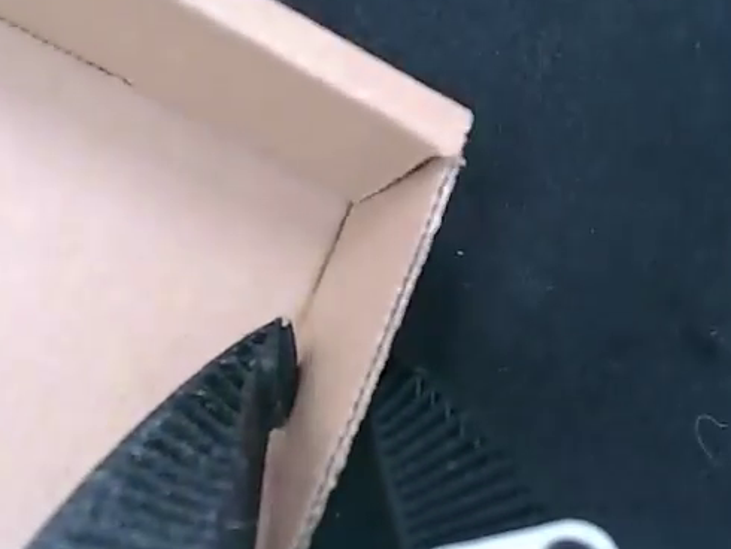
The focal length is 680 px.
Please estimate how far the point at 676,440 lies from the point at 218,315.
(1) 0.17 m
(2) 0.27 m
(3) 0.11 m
3
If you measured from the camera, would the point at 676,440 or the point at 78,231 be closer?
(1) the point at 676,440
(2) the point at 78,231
2
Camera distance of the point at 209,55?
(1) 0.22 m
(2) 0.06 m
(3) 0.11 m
3
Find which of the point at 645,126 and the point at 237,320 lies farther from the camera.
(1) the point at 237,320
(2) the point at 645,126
2
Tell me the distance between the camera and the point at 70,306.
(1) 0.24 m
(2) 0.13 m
2
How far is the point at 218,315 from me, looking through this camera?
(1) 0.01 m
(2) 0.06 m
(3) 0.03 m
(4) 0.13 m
4
